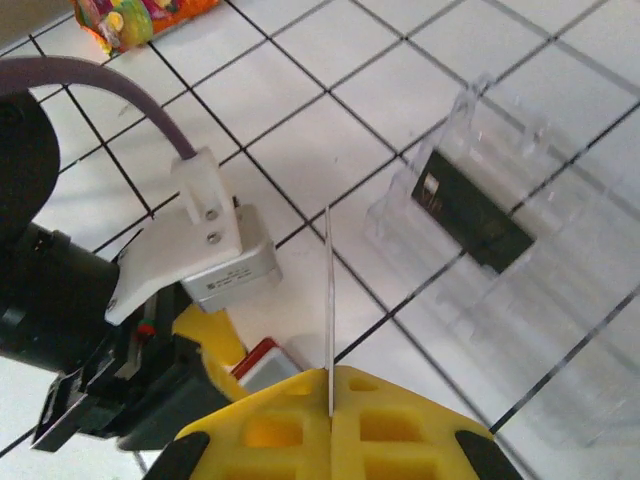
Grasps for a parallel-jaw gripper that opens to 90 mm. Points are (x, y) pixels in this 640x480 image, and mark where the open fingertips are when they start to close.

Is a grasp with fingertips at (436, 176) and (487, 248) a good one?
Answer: No

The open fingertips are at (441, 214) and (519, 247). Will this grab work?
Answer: No

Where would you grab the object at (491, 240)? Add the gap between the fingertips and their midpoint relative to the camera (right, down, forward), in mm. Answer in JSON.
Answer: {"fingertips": [[435, 246], [504, 196]], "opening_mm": 61, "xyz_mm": [102, -15, 266]}

